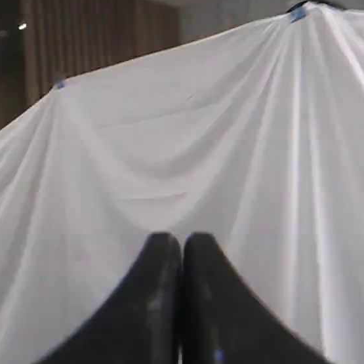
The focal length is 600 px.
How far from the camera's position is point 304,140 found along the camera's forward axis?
5.276ft

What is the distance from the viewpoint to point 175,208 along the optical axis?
6.429 feet

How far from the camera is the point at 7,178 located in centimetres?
257.2

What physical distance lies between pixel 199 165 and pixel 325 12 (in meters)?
0.614

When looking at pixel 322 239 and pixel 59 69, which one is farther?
pixel 59 69

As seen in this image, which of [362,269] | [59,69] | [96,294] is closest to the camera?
[362,269]

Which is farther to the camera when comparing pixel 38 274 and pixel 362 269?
pixel 38 274

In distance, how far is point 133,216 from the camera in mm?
2092

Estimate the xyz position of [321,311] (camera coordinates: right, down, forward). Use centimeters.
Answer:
(34.7, 32.2, 152.9)

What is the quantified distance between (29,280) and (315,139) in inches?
55.47

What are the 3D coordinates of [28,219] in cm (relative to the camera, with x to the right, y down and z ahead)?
(-65.1, 15.7, 255.5)

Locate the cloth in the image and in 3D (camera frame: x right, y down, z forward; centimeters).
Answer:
(345, 160), at (41.7, -5.6, 152.6)

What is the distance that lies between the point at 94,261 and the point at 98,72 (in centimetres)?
71.7

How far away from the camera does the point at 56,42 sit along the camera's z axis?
4990mm

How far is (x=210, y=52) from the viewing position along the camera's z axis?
6.212ft

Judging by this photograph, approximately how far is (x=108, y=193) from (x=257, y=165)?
2.290 feet

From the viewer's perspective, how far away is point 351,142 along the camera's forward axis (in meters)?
1.517

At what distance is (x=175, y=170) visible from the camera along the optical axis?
1.975 m
